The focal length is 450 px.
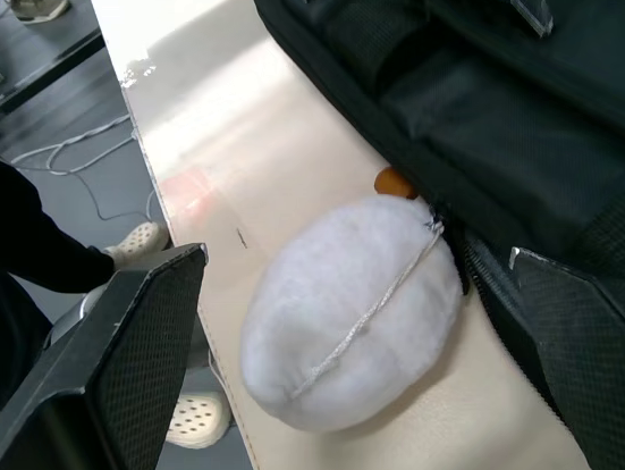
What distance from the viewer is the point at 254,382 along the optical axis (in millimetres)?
139

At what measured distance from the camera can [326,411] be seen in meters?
0.131

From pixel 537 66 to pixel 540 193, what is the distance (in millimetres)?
42

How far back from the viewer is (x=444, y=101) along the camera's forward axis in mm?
152

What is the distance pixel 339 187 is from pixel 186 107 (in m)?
0.126

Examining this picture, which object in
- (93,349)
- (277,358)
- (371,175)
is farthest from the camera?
(371,175)

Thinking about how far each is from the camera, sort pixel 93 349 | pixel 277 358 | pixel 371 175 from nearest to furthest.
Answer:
pixel 93 349, pixel 277 358, pixel 371 175

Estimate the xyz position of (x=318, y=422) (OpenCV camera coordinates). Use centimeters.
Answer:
(0.2, 5.5, 13.1)

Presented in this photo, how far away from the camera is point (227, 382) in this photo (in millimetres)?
181

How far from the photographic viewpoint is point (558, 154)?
0.117m

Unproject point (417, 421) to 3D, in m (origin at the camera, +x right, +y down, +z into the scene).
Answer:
(0.035, 0.062, 0.149)

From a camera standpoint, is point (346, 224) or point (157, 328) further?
point (346, 224)

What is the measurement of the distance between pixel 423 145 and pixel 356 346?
0.071 meters

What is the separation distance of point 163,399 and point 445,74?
13.6 centimetres

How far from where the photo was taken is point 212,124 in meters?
0.260

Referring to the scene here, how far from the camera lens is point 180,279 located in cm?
9.0

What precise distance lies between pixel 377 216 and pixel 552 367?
0.078 meters

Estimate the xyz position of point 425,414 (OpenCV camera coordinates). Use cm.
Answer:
(3.8, 6.0, 14.9)

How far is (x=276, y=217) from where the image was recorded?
0.216 m

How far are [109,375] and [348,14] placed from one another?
16.2 centimetres

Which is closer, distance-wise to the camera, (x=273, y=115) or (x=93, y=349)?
(x=93, y=349)

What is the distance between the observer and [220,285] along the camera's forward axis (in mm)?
210
